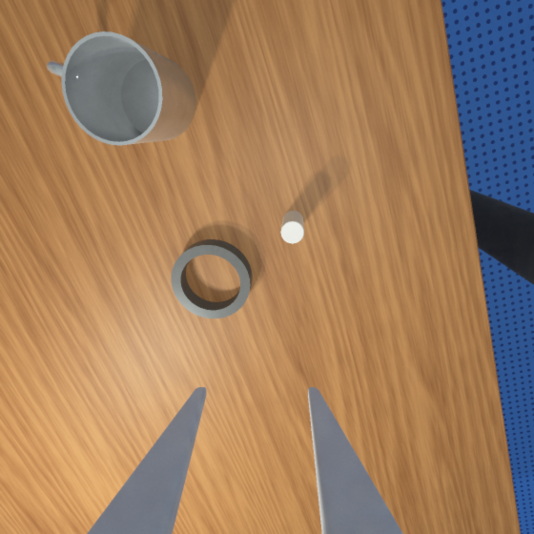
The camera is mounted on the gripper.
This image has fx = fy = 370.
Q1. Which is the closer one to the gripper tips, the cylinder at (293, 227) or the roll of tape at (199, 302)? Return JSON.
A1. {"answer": "cylinder"}

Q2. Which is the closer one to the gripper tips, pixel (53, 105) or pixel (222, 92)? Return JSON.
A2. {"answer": "pixel (222, 92)"}

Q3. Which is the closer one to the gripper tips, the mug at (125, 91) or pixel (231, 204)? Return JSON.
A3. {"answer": "pixel (231, 204)"}

